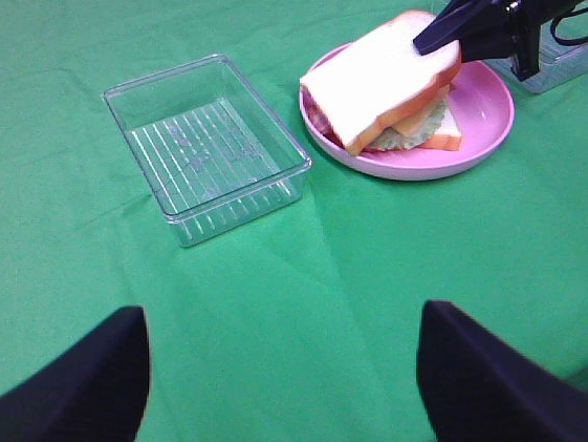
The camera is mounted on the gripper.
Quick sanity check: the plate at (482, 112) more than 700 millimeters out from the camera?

No

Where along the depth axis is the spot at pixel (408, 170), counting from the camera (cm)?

46.9 centimeters

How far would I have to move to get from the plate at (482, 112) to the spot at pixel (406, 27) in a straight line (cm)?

12.5 centimeters

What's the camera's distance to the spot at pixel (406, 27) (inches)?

19.1 inches

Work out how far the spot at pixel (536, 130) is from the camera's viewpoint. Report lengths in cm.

53.6 centimeters

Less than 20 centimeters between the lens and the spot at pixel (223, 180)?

No

